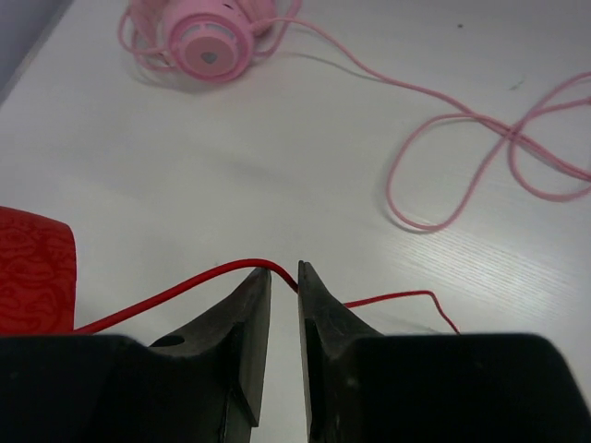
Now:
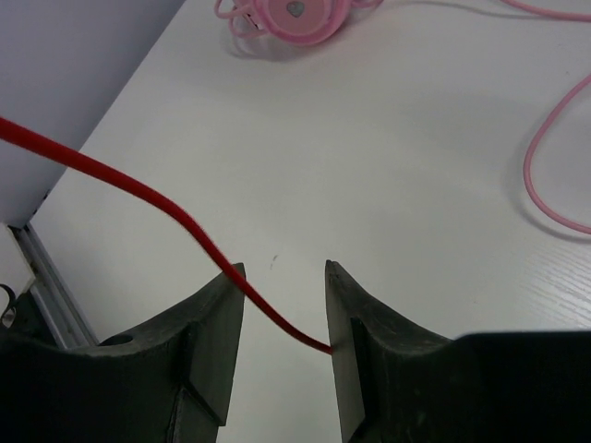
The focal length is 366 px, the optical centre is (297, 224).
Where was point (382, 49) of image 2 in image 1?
[279, 92]
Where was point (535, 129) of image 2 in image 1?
[389, 161]
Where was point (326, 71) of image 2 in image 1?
[235, 106]
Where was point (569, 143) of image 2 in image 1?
[408, 171]
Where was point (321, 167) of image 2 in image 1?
[243, 189]
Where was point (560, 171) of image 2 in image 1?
[405, 189]
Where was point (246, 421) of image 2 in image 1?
hidden
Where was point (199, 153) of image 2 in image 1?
[121, 177]
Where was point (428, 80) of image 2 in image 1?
[318, 121]
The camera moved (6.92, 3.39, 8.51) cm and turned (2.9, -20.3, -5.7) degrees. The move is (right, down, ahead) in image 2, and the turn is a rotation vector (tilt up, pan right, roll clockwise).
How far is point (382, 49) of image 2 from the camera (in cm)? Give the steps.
In image 1: (279, 92)
Lens distortion: small
Corrected for the turn = (279, 92) rotated by (-2.9, 20.3, 5.7) degrees = (424, 112)
Shift in y = 112 - 49 = 63 px
Pixels from centre = 112 - 224 = -112 px
Depth = (focal length * move down - pixels from centre * move ahead) / shift = (366 * 3.39 - (-112) * 8.51) / 63 = (1240.74 - (-953.12)) / 63 = 2193.86 / 63 = 34.8 cm
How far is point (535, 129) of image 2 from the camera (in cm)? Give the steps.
In image 1: (389, 161)
Lens distortion: small
Corrected for the turn = (389, 161) rotated by (-2.9, 20.3, 5.7) degrees = (552, 189)
Shift in y = 189 - 129 = 60 px
Pixels from centre = 189 - 224 = -35 px
Depth = (focal length * move down - pixels from centre * move ahead) / shift = (366 * 3.39 - (-35) * 8.51) / 60 = (1240.74 - (-297.85)) / 60 = 1538.59 / 60 = 25.6 cm
